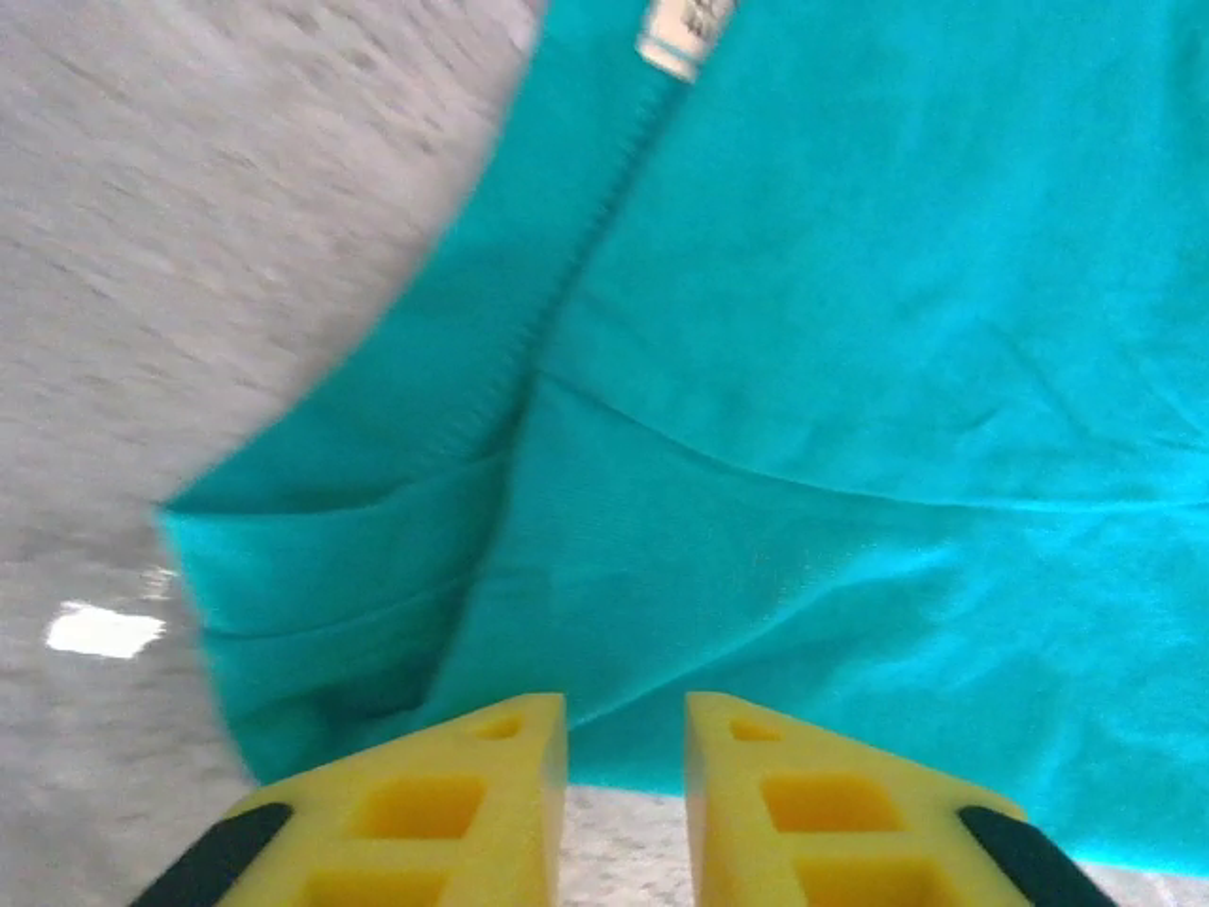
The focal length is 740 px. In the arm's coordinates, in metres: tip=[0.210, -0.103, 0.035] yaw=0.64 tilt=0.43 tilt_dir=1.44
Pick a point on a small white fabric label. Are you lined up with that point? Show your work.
Small white fabric label: pixel (682, 29)
Where the gripper would land: (580, 664)
Gap right in the picture ~ 0.016 m
Gap up in the picture ~ 0.093 m
Picture right, in the arm's axes = (cos(yaw), sin(yaw)) = (cos(0.64), sin(0.64)) = (0.802, 0.597)
Picture up, in the arm's axes = (-sin(yaw), cos(yaw)) = (-0.597, 0.802)
Move = gap right * picture right + gap up * picture up = 0.016 * (0.802, 0.597) + 0.093 * (-0.597, 0.802) = (-0.043, 0.084) m
Goal = tip + move = (0.210, -0.103) + (-0.043, 0.084) = (0.167, -0.019) m
Distance to move = sqrt((-0.043)**2 + 0.084**2) = 0.094 m
Lined up (within 0.02 m)? 0.094 >= 0.02, so no
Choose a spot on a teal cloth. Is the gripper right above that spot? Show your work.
Teal cloth: pixel (783, 392)
Where the gripper would land: (580, 664)
Gap right in the picture ~ 0.034 m
Gap up in the picture ~ 0.041 m
Picture right, in the arm's axes = (cos(yaw), sin(yaw)) = (cos(0.64), sin(0.64)) = (0.802, 0.597)
Picture up, in the arm's axes = (-sin(yaw), cos(yaw)) = (-0.597, 0.802)
Move = gap right * picture right + gap up * picture up = 0.034 * (0.802, 0.597) + 0.041 * (-0.597, 0.802) = (0.003, 0.053) m
Goal = tip + move = (0.210, -0.103) + (0.003, 0.053) = (0.213, -0.050) m
Distance to move = sqrt(0.003**2 + 0.053**2) = 0.053 m
Lined up (within 0.02 m)? 0.053 >= 0.02, so no
